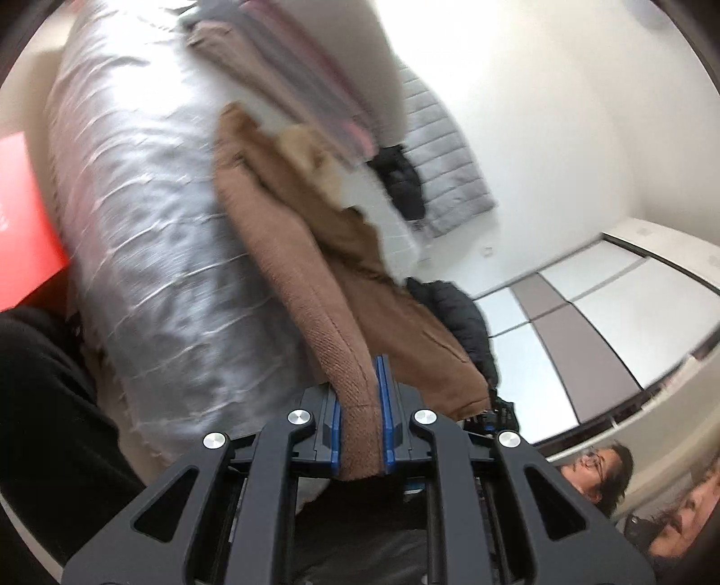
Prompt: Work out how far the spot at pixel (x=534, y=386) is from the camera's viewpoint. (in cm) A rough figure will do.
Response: 102 centimetres

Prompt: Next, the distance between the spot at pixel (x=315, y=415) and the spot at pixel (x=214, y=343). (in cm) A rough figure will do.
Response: 22 centimetres

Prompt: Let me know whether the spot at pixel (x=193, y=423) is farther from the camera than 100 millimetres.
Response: Yes

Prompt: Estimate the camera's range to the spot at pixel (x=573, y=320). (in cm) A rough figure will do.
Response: 120 centimetres

